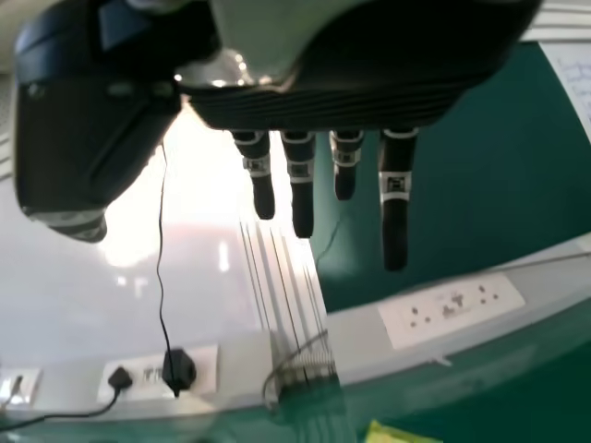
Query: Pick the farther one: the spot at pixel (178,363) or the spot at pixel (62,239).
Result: the spot at pixel (62,239)
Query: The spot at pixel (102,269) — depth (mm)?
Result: 606 millimetres
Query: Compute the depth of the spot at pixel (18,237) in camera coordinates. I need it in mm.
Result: 621 millimetres
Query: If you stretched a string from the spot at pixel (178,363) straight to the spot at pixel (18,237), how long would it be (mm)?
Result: 539 millimetres
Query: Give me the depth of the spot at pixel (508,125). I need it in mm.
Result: 619 millimetres
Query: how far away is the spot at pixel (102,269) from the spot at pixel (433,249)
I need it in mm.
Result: 624 millimetres
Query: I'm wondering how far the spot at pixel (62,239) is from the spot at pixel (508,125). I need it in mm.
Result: 945 millimetres
